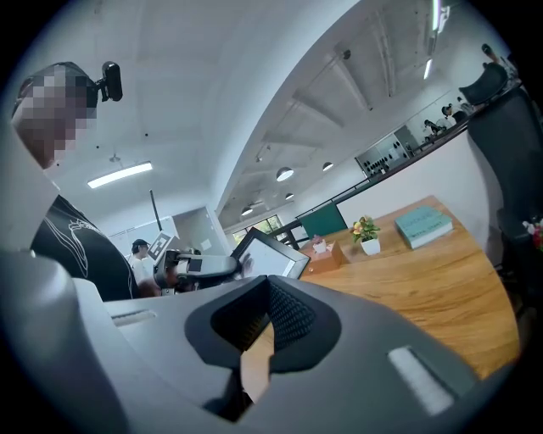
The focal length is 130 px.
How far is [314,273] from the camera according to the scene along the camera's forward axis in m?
0.534

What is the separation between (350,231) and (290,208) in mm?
6052

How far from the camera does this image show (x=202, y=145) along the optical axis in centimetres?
258.9

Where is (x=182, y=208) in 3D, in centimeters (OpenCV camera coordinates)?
(-224.6, -16.3, 294.2)

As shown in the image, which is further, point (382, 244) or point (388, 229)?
point (388, 229)

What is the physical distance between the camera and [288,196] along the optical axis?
6.393 m

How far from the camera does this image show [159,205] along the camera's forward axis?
8.964 ft

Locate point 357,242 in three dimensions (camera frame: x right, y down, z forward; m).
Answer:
(0.455, 0.143, 0.581)

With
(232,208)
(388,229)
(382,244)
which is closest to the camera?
(382,244)

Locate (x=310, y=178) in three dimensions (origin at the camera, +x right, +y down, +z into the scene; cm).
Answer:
(203.5, -182.3, 619.0)

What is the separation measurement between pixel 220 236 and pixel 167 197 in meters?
1.813

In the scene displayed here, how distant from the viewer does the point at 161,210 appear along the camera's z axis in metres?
2.717

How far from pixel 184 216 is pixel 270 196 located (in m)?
4.070

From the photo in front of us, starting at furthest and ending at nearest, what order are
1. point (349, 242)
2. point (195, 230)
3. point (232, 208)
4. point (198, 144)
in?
point (232, 208)
point (195, 230)
point (198, 144)
point (349, 242)

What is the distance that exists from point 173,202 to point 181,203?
228 millimetres

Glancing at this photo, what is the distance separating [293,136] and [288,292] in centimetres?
476.6

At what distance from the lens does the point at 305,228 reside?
49.37 inches

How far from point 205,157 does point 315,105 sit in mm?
3313

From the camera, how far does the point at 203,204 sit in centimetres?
316.8

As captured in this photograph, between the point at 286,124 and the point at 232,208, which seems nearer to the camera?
the point at 286,124

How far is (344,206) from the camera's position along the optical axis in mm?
830

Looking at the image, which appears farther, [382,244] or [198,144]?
[198,144]

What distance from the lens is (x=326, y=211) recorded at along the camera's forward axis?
1.007m
